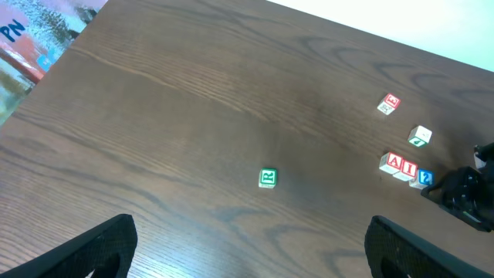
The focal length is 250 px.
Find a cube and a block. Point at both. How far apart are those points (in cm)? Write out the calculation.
Cube: at (421, 134), depth ≈ 52.1 cm
Block: at (391, 161), depth ≈ 49.6 cm
Difference in the image plane ≈ 9.3 cm
Depth difference = 52.1 - 49.6 = 2.5 cm
Total distance = sqrt(difference in the image plane^2 + depth difference^2) = sqrt(9.3^2 + 2.5^2) = 9.6 cm
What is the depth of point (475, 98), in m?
0.598
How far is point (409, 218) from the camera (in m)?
0.485
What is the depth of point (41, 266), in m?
0.058
